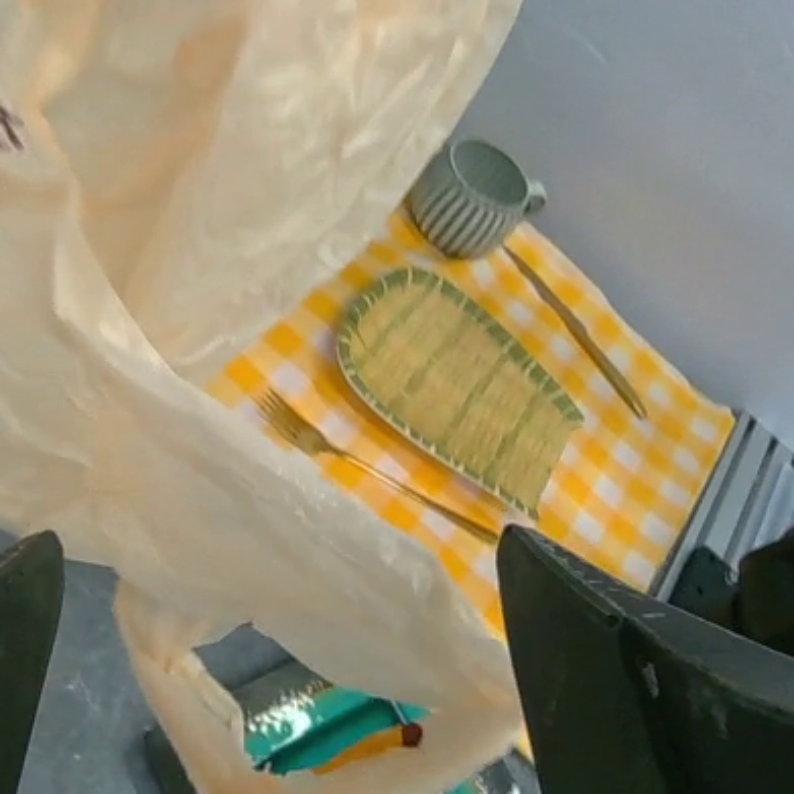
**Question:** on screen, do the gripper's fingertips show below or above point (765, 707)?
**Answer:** Above.

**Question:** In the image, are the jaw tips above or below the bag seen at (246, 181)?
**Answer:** Below.

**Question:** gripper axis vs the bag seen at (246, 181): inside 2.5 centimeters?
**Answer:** No.

